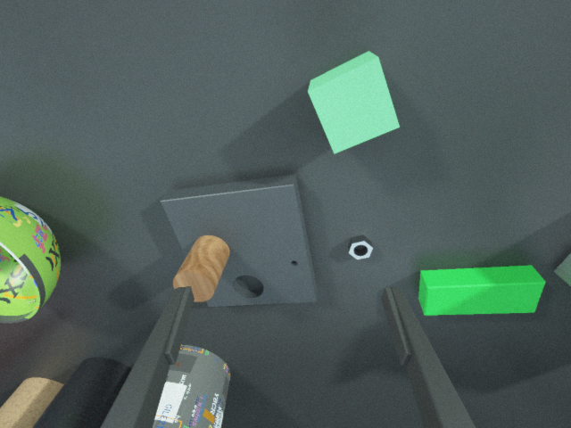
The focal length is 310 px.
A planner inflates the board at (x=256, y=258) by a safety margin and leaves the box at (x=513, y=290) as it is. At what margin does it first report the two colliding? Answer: about 68 millimeters
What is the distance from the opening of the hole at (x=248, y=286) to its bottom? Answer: about 7 millimeters
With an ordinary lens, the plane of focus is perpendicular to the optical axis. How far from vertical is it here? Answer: about 57 degrees
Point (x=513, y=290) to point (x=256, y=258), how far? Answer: about 152 millimeters
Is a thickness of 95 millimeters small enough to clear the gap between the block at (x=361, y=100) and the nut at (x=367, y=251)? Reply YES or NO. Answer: NO
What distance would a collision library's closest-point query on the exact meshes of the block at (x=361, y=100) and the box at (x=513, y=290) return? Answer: about 106 millimeters
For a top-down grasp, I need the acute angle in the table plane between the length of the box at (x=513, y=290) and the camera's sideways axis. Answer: about 10 degrees
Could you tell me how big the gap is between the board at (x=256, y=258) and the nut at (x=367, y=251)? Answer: about 24 millimeters
